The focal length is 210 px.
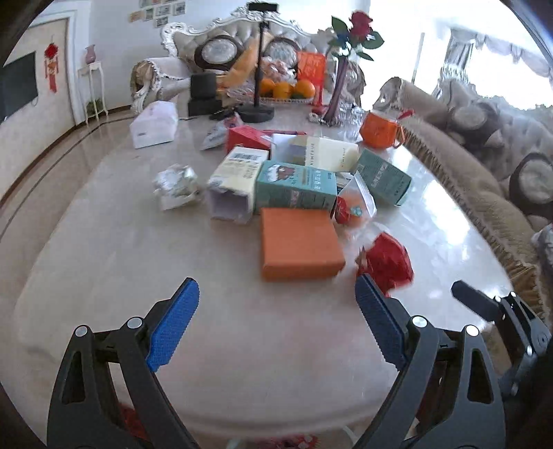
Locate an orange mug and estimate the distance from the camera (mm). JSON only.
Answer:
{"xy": [382, 131], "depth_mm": 412}

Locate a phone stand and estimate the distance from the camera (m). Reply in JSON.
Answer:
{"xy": [258, 111], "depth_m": 0.491}

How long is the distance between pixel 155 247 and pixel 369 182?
0.283m

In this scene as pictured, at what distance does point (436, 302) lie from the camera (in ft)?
0.572

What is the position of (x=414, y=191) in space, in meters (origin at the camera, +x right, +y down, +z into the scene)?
(0.257, -0.061, 0.333)

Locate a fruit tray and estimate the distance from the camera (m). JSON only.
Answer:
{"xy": [287, 90], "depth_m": 0.571}

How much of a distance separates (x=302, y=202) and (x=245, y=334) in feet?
0.450

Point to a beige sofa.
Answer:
(484, 180)

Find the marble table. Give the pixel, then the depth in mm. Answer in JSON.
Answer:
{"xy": [104, 263], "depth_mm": 170}

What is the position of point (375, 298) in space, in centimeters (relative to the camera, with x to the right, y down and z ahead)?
(4.6, 3.4, 8.6)

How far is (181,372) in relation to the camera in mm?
118

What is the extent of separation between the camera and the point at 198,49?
1.229m

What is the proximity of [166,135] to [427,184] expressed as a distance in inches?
21.86

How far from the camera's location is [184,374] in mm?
117

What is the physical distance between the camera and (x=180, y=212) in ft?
0.776

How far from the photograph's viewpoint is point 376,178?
10.56 inches

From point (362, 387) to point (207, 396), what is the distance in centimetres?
11.8

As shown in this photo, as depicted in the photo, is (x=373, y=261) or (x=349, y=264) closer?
(x=373, y=261)

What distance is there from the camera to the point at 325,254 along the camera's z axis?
0.177 meters

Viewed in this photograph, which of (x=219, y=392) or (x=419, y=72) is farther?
(x=419, y=72)

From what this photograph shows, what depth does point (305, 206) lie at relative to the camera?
21.8 cm

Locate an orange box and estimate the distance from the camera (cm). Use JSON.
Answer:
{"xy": [299, 244], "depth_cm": 18.2}

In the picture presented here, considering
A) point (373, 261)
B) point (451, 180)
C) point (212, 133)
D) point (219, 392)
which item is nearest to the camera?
point (219, 392)
